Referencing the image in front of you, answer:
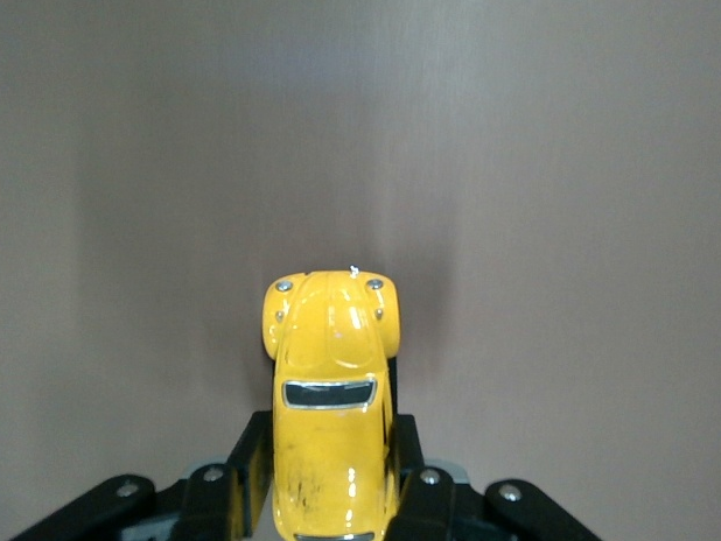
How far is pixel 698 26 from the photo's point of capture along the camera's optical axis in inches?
6.77

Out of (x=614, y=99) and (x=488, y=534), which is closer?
(x=488, y=534)

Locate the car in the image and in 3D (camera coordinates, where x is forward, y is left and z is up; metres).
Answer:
(330, 401), at (0.137, 0.009, -0.040)

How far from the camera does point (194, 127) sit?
167 mm

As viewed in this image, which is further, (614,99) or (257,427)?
(614,99)

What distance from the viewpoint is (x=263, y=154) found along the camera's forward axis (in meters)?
0.168

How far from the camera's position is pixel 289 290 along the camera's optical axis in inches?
5.95

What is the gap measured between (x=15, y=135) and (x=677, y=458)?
0.931 ft

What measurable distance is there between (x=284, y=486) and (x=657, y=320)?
154 mm

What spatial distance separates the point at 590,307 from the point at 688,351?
0.045m

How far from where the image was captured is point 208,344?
171mm

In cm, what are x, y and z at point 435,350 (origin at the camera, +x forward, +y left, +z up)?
(17.4, -2.9, -3.1)

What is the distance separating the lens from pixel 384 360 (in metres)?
0.144

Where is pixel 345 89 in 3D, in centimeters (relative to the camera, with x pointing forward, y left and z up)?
(16.8, 0.5, 6.7)

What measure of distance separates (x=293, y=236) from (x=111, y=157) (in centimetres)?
7.3

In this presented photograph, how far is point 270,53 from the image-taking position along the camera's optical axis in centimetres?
16.7

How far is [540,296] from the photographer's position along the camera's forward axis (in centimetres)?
17.4

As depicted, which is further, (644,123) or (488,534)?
(644,123)
